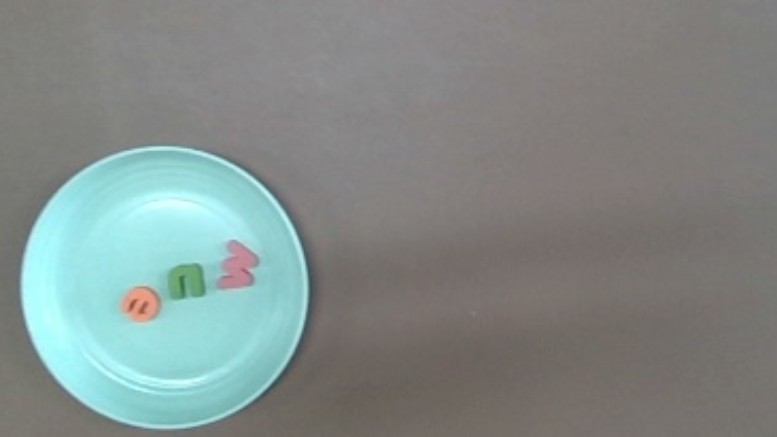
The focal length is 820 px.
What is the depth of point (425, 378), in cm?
59.6
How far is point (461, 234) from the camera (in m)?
0.59
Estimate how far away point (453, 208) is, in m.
0.59
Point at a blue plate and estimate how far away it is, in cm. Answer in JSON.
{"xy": [166, 281], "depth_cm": 58.8}
